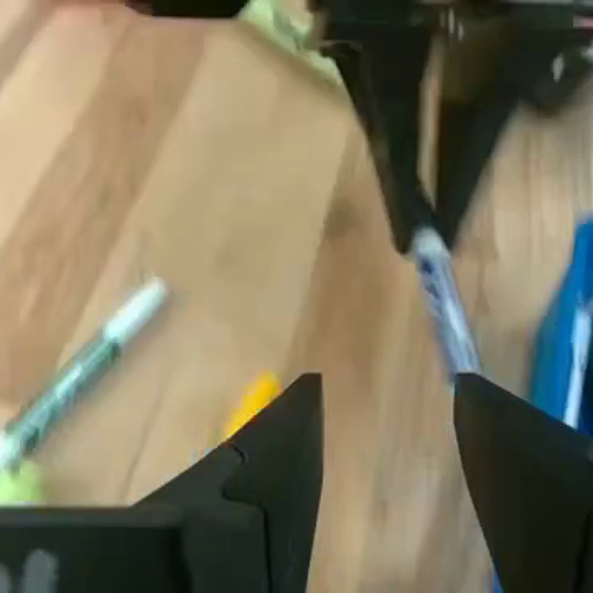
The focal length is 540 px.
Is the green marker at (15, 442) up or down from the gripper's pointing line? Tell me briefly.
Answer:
Go down.
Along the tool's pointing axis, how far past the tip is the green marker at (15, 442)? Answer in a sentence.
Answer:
For the fingertips to be even with the green marker at (15, 442), the arm must advance 61 mm.
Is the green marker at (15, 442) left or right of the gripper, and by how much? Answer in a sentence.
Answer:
The sideways correction needed to align the end effector with the green marker at (15, 442) is 124 mm left.
